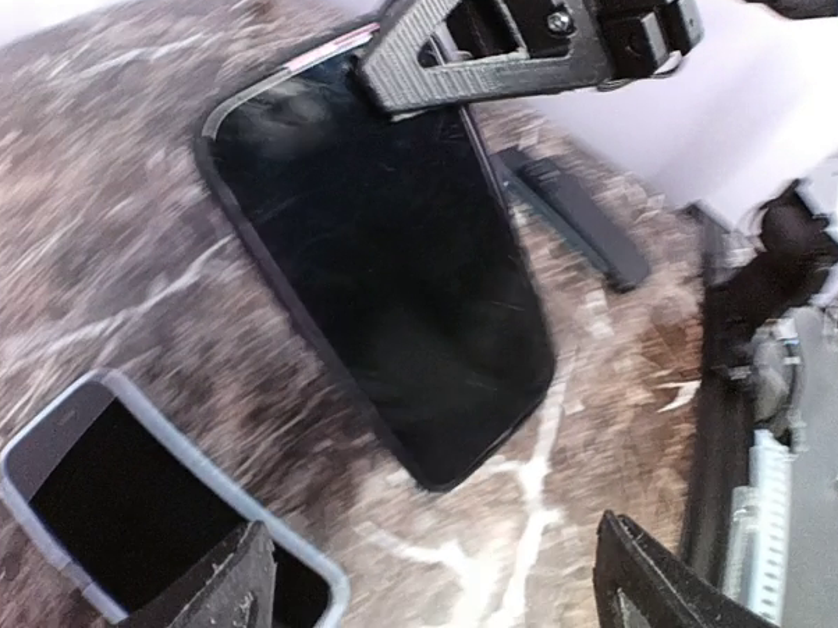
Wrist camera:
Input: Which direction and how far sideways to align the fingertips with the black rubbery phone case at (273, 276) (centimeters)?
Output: 3.8 cm left
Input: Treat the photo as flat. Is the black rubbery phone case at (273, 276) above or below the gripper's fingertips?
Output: above
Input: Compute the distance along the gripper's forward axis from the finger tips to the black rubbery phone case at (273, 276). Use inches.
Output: 1.5 in
